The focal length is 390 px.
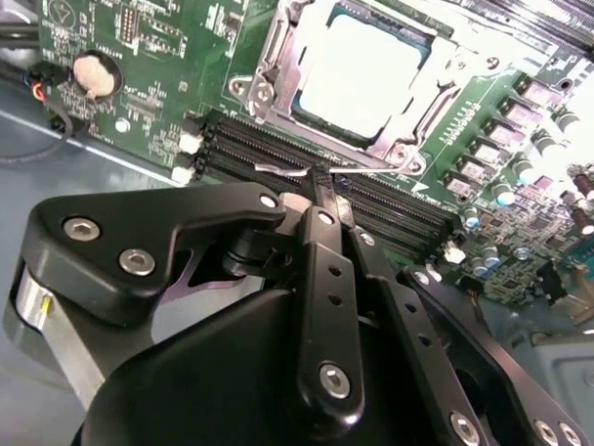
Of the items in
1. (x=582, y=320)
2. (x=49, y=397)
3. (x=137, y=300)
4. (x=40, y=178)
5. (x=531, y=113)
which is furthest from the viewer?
(x=582, y=320)

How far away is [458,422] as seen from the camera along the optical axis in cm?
6.6

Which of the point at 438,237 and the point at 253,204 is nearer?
the point at 253,204

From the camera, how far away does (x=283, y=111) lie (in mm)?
176

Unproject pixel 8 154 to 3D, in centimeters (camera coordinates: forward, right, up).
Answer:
(18.5, -14.1, 3.4)

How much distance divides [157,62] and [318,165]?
0.298 feet

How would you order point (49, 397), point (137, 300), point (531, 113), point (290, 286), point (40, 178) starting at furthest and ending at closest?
point (40, 178)
point (531, 113)
point (49, 397)
point (290, 286)
point (137, 300)

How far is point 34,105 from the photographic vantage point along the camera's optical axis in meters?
0.21

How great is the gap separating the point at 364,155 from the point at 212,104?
0.257 feet

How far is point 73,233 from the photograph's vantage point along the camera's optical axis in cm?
7.0

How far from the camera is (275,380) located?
6.6cm

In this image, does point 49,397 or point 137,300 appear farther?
point 49,397

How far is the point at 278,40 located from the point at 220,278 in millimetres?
105

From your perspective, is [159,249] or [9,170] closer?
[159,249]

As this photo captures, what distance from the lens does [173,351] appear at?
0.205 ft

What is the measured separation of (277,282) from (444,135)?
11.5 centimetres

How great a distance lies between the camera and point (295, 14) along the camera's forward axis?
0.15 m

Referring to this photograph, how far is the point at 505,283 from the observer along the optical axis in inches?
9.22

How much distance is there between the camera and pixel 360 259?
4.44 inches

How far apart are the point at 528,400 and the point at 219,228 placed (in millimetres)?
80

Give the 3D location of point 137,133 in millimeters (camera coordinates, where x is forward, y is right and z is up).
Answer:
(205, -85, 48)

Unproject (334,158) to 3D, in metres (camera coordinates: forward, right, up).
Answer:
(0.197, 0.019, 0.032)

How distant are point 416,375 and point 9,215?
0.18m
